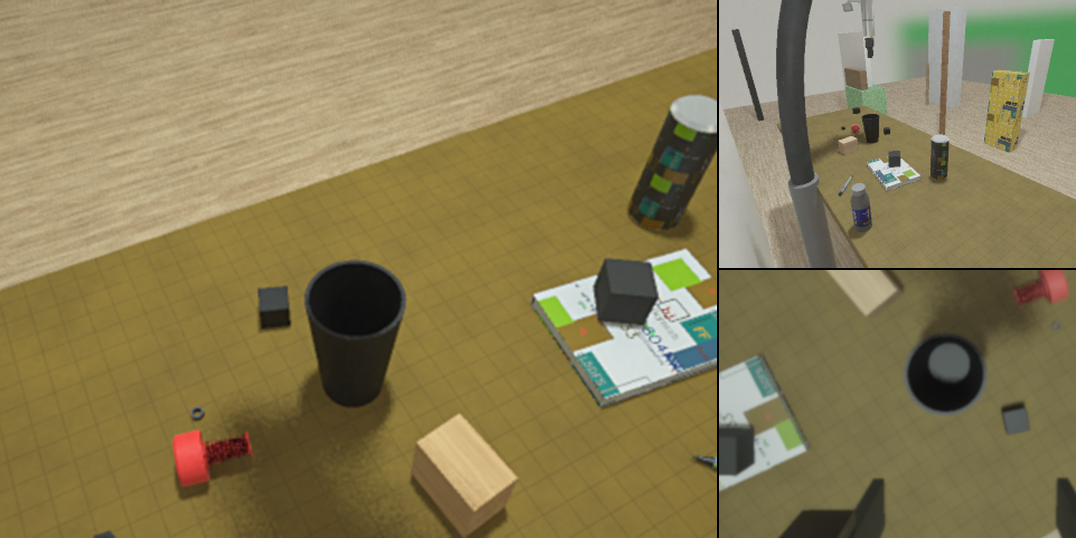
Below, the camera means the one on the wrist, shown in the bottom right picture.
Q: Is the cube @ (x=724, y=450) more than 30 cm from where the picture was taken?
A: yes
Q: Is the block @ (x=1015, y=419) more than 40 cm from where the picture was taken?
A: yes
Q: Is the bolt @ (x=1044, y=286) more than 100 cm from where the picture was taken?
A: no
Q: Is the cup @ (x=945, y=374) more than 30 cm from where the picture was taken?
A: yes
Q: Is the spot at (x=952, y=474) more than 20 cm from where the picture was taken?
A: yes
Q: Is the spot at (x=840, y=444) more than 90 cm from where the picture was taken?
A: no
